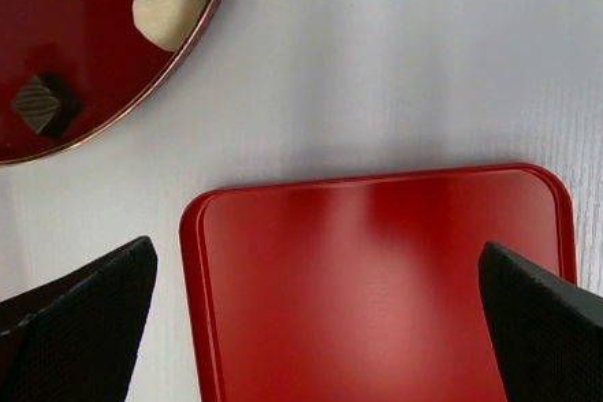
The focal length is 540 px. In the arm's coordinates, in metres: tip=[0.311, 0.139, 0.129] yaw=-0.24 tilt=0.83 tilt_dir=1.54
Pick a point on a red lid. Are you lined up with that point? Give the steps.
Red lid: at (354, 395)
Going straight down, the gripper lands at: (371, 208)
Offset right in the image ≈ -0.007 m
Offset up in the image ≈ -0.096 m
Image right, in the arm's axes = (cos(yaw), sin(yaw)) = (cos(-0.24), sin(-0.24)) = (0.971, -0.238)
Image up, in the arm's axes = (-sin(yaw), cos(yaw)) = (0.238, 0.971)
Move = offset right * image right + offset up * image up = -0.007 * (0.971, -0.238) + (-0.096) * (0.238, 0.971) = (-0.030, -0.092) m
New position = tip + move = (0.311, 0.139) + (-0.030, -0.092) = (0.281, 0.047) m
Length of the move = sqrt((-0.030)^2 + (-0.092)^2) = 0.097 m
Lined up (within 0.02 m)? 0.097 >= 0.02, so no
